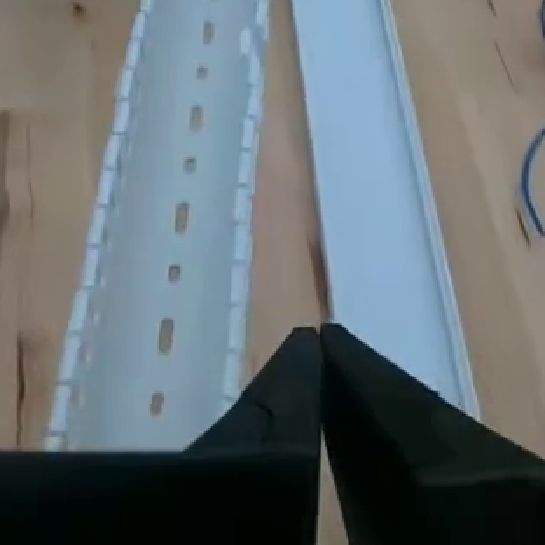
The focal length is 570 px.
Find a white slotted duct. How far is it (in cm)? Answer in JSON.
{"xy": [154, 344], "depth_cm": 21.4}
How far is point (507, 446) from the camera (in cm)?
6.3
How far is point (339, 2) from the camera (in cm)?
29.6
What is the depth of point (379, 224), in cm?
24.9
